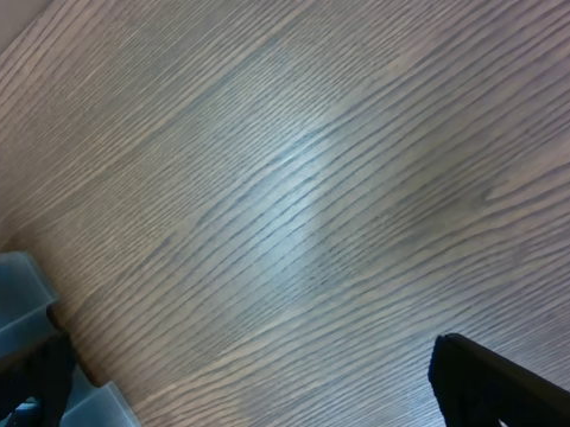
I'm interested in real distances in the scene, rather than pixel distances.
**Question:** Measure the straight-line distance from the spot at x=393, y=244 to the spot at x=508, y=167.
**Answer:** 10.6cm

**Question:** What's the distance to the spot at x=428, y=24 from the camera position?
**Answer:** 31.2cm

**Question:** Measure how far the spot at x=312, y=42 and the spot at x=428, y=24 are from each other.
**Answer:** 9.0cm

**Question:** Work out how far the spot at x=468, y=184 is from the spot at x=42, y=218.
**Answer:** 40.7cm

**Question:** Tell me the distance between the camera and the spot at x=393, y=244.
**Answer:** 33.4cm

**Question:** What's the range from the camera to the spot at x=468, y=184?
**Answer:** 32.0cm

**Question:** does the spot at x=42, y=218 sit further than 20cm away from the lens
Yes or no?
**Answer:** Yes

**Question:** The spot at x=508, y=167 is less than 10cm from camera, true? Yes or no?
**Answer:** No

